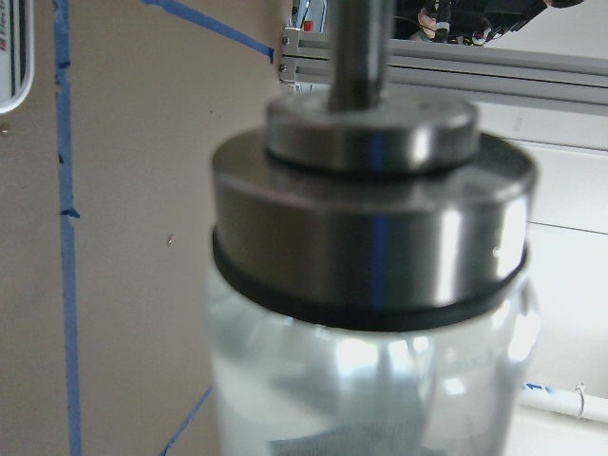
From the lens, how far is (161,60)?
12.22 inches

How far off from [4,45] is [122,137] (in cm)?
11.5

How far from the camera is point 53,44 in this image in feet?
0.711

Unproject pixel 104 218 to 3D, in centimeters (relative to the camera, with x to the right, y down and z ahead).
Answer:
(-12.7, -0.5, 27.8)

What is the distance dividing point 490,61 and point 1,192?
19.81 inches

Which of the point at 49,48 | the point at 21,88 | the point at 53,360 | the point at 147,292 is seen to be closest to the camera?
the point at 21,88

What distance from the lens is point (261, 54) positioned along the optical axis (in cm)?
51.0

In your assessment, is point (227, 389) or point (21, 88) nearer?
point (21, 88)

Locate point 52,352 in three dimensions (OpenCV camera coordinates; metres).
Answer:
(-0.145, 0.073, 0.252)

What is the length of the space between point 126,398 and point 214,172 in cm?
19.8

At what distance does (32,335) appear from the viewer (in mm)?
234

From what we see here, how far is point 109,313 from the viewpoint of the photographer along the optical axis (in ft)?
0.989

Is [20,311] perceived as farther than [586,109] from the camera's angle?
No

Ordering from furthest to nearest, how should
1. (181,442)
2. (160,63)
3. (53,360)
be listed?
(181,442), (160,63), (53,360)

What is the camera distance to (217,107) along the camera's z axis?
41.6 cm

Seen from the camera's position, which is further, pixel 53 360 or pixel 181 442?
pixel 181 442

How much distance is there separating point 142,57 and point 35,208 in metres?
0.125

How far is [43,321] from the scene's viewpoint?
0.240 m

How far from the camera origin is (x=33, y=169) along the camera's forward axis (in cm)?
21.7

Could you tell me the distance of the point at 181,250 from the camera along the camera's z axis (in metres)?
0.393

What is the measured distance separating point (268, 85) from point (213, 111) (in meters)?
0.161

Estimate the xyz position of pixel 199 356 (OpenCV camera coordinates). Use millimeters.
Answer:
(-114, 140, 474)

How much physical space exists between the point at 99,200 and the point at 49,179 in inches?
1.71
